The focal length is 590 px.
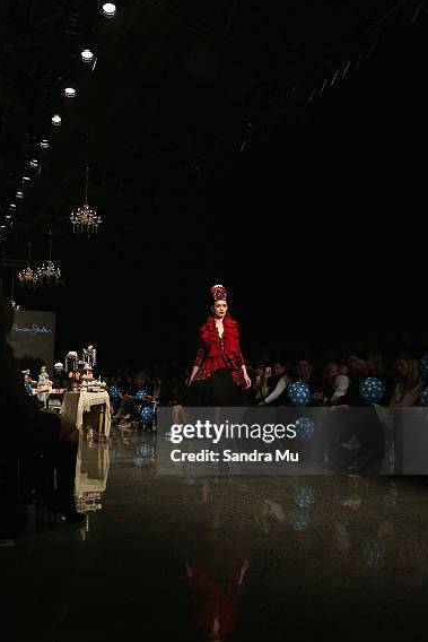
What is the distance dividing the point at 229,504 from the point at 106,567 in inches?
53.6

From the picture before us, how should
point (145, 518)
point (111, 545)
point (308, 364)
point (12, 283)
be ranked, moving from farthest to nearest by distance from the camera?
point (12, 283) → point (308, 364) → point (145, 518) → point (111, 545)

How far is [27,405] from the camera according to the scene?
2.66 meters

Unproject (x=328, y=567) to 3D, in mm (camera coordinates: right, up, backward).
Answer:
(432, -935, -2220)

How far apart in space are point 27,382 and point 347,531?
4.32m

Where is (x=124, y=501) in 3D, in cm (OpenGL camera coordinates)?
(-54, -109, -355)

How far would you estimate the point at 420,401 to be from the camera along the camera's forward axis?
14.2 feet

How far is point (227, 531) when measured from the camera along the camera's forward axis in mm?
2793

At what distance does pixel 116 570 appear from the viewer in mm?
2168

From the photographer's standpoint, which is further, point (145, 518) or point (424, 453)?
point (424, 453)

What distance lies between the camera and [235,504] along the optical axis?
3455 mm

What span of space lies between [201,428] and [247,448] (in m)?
0.64

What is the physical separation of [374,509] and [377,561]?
3.54 feet

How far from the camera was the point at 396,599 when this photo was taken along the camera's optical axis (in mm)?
1889

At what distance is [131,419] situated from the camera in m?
10.1

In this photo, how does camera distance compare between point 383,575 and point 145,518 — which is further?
point 145,518

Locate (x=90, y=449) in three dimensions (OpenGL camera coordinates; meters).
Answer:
(-1.38, -1.44, -6.57)

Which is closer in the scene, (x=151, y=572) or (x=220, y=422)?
(x=151, y=572)

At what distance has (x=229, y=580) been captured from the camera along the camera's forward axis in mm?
2062

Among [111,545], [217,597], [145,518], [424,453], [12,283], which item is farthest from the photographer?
[12,283]

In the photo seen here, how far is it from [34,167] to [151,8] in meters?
3.51

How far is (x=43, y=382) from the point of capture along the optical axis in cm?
678

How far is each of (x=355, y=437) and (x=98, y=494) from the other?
2281mm
